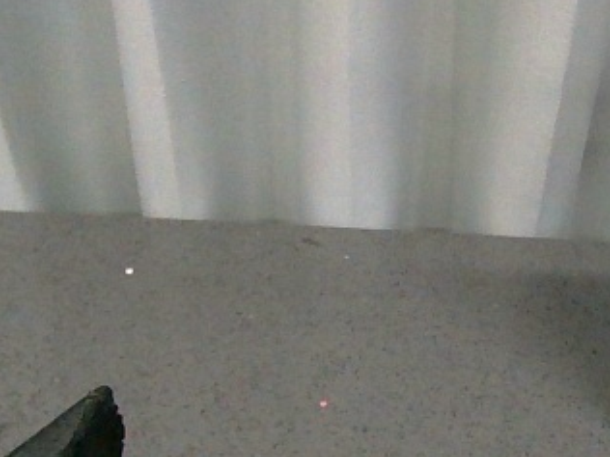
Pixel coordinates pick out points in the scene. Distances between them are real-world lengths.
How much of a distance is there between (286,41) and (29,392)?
11.83 inches

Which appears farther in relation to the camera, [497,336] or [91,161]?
[91,161]

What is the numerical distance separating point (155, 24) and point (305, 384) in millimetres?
277

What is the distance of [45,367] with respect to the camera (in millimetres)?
484

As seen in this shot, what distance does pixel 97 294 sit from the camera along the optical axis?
554 mm

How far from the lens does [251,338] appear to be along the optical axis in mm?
508

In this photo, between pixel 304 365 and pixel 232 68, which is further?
pixel 232 68

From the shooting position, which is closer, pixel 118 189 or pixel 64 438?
pixel 64 438

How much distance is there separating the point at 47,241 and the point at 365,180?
0.832ft

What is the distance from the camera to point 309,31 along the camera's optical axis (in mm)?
565

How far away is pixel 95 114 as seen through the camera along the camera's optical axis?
63.2 cm

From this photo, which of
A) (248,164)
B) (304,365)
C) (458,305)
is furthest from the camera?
(248,164)

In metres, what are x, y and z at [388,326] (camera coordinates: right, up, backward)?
(0.057, -0.067, -0.519)

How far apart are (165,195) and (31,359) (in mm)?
194

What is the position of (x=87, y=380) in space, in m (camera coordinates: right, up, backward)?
(-0.130, -0.092, -0.472)

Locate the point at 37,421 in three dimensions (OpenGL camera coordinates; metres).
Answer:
(-0.150, -0.109, -0.442)

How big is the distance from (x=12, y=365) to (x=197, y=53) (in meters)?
0.256

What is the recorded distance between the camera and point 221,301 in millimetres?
547

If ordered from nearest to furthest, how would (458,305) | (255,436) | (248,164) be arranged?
(255,436) < (458,305) < (248,164)

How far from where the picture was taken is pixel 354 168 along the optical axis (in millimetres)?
610

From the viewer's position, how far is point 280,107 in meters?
0.607

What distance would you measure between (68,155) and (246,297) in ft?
0.702

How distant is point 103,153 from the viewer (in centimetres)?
65.0
